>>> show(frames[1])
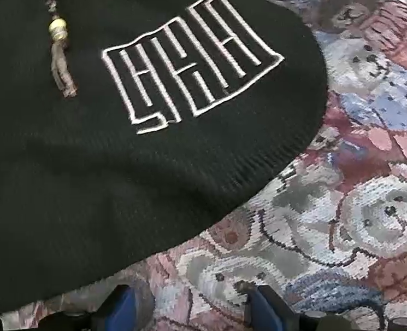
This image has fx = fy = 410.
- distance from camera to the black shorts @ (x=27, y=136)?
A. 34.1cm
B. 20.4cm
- B
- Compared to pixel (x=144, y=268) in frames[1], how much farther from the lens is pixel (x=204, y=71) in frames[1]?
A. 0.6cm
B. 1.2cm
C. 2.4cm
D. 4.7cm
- D
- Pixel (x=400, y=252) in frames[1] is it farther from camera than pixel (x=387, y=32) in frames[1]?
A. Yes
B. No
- B
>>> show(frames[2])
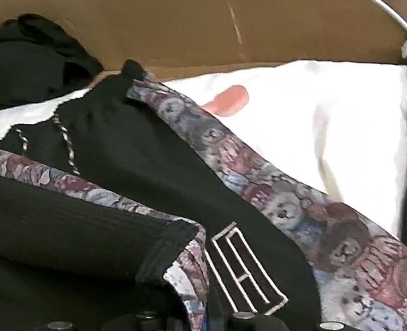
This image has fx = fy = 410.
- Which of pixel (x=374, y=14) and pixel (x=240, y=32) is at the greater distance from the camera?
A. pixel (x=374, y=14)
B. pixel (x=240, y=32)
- B
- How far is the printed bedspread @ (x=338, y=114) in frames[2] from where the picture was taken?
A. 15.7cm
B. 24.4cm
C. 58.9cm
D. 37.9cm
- D
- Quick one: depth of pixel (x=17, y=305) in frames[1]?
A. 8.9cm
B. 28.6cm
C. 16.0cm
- C
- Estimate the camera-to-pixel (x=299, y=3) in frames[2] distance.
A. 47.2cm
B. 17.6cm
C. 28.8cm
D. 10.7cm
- A
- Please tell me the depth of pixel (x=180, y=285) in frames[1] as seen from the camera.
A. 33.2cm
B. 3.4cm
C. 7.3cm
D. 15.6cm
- D
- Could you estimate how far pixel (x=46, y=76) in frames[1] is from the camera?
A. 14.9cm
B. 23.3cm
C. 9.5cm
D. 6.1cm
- B
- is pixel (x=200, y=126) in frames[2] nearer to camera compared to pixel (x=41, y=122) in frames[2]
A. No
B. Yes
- B
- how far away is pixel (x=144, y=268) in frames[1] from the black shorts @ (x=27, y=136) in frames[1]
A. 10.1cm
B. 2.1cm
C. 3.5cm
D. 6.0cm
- A
